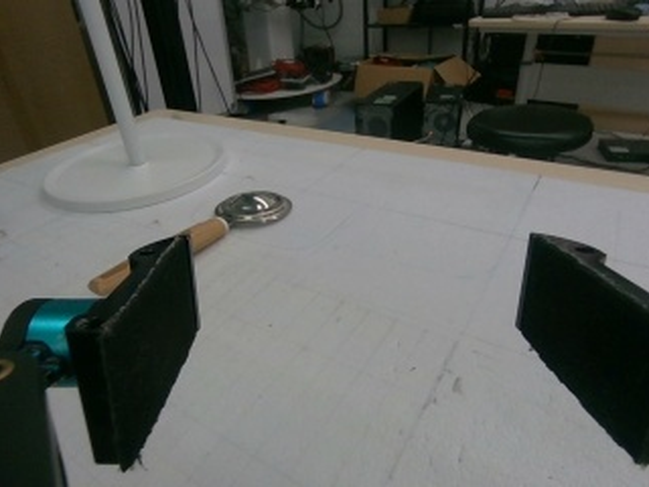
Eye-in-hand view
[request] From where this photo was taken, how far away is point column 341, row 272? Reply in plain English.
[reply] Point column 341, row 272 has a depth from the camera of 330 mm.
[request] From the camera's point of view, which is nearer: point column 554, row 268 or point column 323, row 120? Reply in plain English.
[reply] Comparing point column 554, row 268 and point column 323, row 120, the smaller distance from the camera belongs to point column 554, row 268.
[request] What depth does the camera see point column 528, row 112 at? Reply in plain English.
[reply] The distance from the camera to point column 528, row 112 is 1272 mm.
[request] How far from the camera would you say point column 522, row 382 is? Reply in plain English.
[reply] In this image, the depth of point column 522, row 382 is roughly 238 mm.
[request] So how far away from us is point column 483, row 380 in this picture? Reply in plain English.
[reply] In this image, the depth of point column 483, row 380 is roughly 241 mm.
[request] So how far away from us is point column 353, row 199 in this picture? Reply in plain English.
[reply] In camera coordinates, point column 353, row 199 has a depth of 428 mm.
